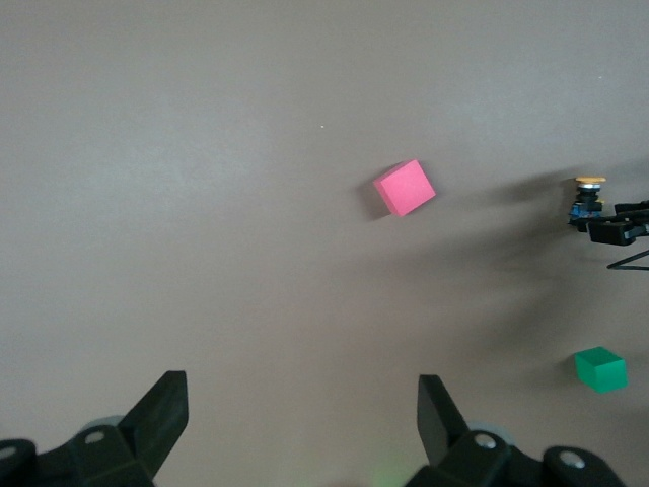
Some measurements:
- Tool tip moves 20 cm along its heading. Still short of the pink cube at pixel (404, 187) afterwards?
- Yes
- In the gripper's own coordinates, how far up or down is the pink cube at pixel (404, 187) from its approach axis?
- It's 0.113 m up.
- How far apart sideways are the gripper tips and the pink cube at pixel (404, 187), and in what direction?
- Close to 0.117 m right.
